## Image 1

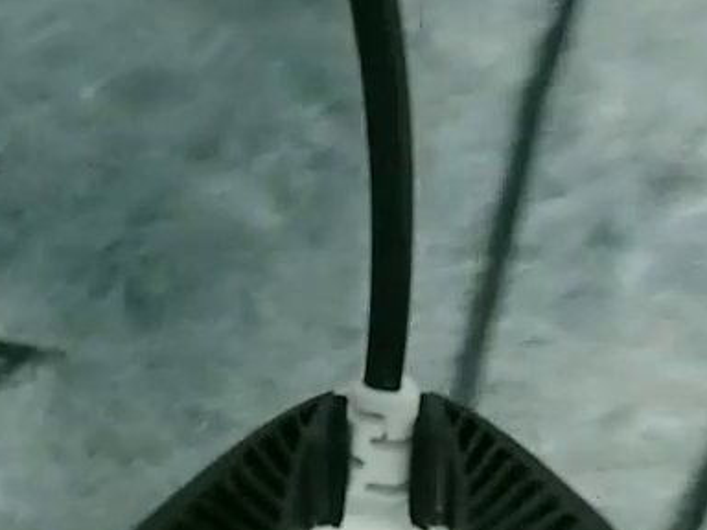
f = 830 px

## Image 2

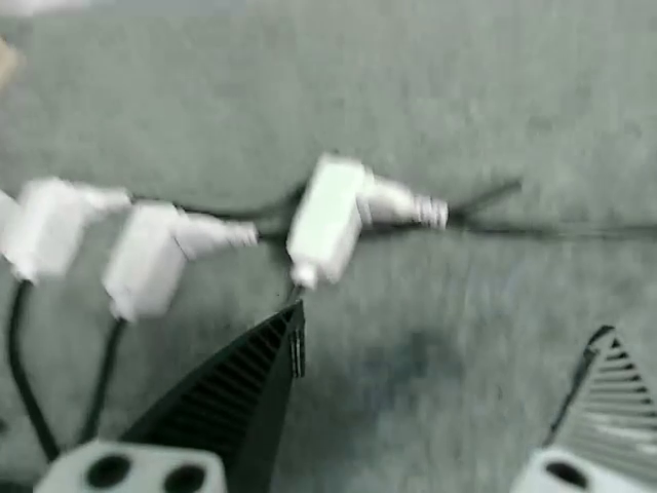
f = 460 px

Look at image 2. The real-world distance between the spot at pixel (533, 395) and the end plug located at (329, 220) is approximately 4.1 inches.
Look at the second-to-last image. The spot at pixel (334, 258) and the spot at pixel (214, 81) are 2.1 inches apart.
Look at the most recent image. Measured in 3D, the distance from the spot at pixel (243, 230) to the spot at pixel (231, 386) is 5.5 inches.
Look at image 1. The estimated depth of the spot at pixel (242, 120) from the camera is 8.3 inches.
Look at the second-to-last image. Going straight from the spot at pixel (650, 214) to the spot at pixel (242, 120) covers 4.1 inches.
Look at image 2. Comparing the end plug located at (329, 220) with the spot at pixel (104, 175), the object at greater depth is the spot at pixel (104, 175).
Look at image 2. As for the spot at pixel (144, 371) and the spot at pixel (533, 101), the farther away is the spot at pixel (533, 101).
